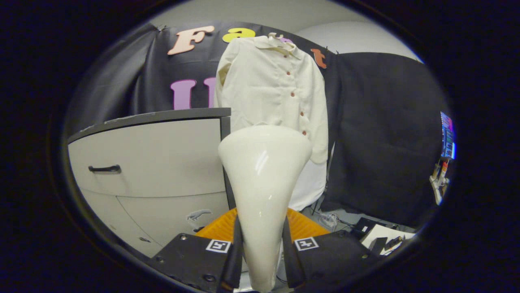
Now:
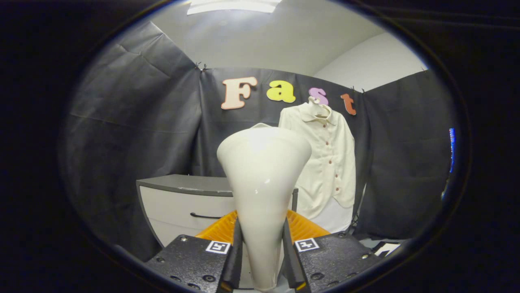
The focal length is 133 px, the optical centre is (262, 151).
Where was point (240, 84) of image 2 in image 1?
[195, 32]
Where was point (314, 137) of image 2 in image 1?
[271, 64]
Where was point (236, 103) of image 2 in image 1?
[184, 48]
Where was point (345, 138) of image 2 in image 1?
[313, 75]
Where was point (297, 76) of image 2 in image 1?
[263, 27]
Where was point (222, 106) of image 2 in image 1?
[169, 52]
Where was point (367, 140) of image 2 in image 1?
[338, 95]
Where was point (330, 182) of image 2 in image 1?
[293, 121]
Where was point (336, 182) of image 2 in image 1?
[302, 123]
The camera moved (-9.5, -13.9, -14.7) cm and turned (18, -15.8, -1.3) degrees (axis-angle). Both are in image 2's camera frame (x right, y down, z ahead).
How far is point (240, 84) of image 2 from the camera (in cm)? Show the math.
In image 1: (195, 32)
Lens distortion: too large to triangulate
Depth: about 91.4 cm
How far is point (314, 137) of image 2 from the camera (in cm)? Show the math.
In image 1: (271, 64)
Lens distortion: too large to triangulate
Depth: about 56.8 cm
